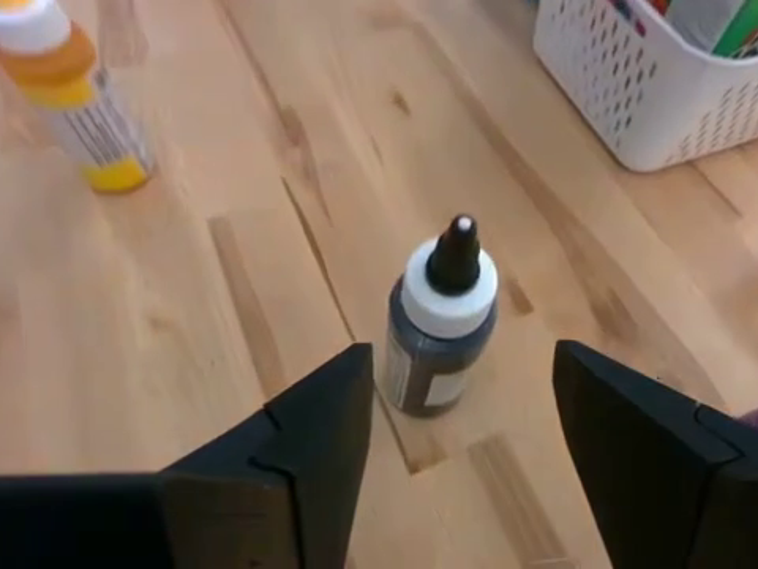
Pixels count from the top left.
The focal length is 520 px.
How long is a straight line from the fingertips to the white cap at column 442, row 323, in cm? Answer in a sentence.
I estimate 3.9cm.

